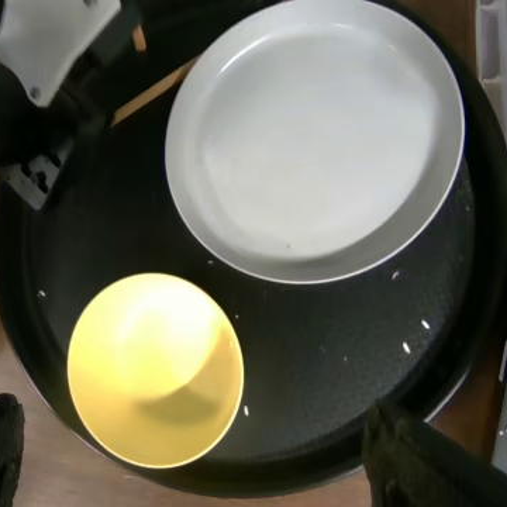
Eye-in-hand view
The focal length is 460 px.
More than 20 cm wide: is that true of the yellow bowl?
no

The yellow bowl is how far from the camera? Use centimetres. Roughly is fine. Just the number.
32

